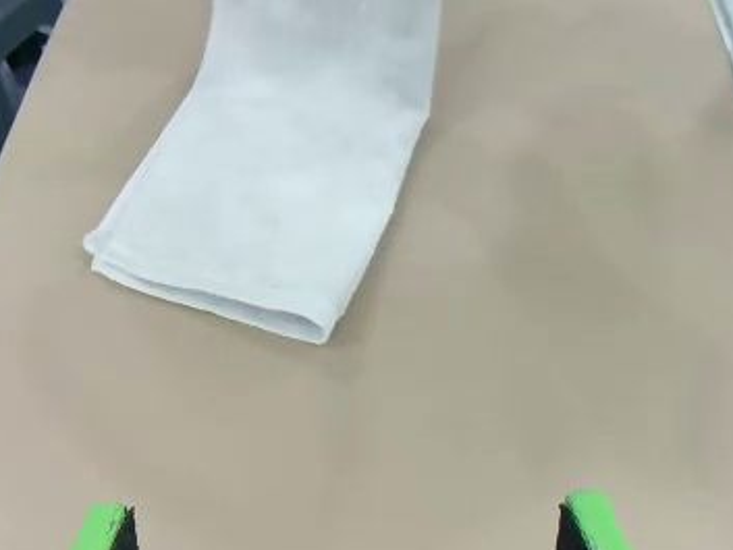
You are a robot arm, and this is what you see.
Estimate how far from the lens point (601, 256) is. 504 millimetres
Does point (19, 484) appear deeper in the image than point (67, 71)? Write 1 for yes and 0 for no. 0
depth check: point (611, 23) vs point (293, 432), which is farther point (611, 23)
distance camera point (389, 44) 522 millimetres
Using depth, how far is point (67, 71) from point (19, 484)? 332 millimetres
